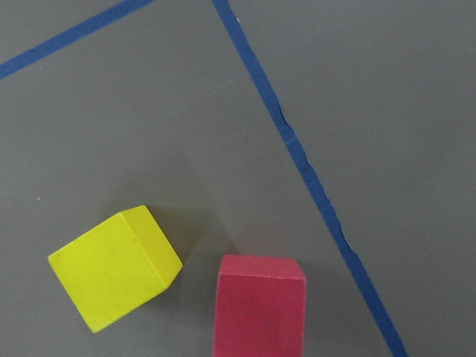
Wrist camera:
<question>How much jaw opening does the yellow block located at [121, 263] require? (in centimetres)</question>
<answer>6.6 centimeters</answer>
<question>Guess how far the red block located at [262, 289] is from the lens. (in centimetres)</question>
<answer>18.8 centimeters</answer>
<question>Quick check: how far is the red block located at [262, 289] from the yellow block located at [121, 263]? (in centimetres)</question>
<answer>7.9 centimeters</answer>
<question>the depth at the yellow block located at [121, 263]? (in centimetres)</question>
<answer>19.2 centimeters</answer>
